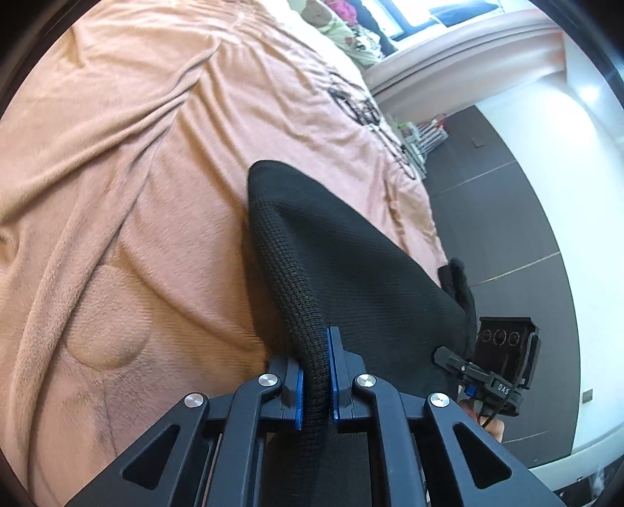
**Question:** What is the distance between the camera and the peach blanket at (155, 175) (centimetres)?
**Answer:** 11.8

